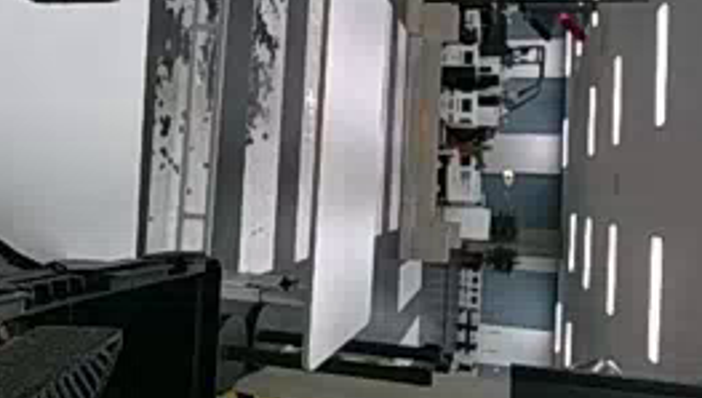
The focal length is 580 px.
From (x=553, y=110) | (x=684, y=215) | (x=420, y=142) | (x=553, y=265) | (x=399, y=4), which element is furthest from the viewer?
(x=553, y=265)

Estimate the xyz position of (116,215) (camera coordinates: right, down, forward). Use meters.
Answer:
(-0.239, 0.016, 0.582)

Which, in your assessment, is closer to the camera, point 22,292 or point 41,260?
point 22,292

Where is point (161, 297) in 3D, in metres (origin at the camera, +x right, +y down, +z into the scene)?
(-0.162, 0.084, 0.494)

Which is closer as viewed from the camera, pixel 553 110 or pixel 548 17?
pixel 548 17

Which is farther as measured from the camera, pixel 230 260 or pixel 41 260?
pixel 230 260

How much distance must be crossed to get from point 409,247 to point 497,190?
206.87 inches

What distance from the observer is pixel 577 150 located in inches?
413.89

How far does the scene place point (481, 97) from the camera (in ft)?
31.792

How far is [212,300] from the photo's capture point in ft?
1.625

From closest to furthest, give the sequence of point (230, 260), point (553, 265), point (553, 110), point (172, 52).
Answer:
point (172, 52)
point (230, 260)
point (553, 110)
point (553, 265)

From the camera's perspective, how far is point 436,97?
730.6 cm

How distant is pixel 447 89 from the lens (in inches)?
361.38

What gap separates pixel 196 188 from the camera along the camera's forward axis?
221.4 cm

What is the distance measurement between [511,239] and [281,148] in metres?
9.544

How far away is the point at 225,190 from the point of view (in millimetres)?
2425

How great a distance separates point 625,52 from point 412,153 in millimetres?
3264

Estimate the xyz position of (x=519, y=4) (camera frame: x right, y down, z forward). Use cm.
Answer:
(182.5, -212.5, 622.9)

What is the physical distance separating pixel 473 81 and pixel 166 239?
309.84 inches

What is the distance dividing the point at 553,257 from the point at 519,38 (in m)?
4.385

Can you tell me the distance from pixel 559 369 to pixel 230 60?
1.693 metres

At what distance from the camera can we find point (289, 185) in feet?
10.451

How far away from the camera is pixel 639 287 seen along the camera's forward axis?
21.736 ft
